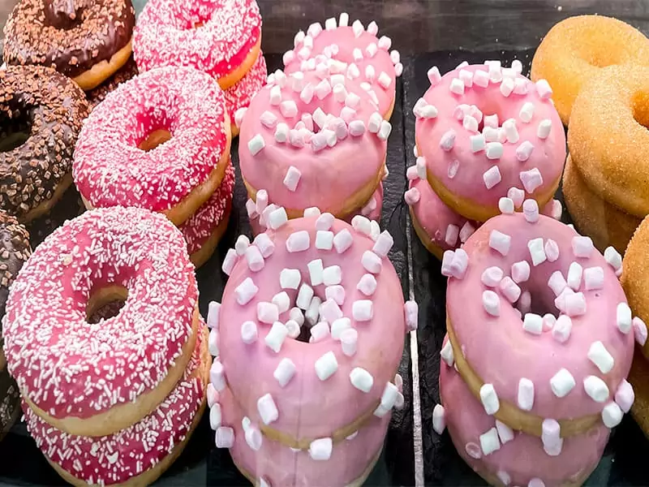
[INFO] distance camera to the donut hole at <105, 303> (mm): 520
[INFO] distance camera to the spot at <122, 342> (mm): 460
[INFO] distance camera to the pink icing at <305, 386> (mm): 433
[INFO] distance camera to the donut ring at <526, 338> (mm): 439
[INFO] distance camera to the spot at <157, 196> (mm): 539
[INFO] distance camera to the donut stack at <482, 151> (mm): 512
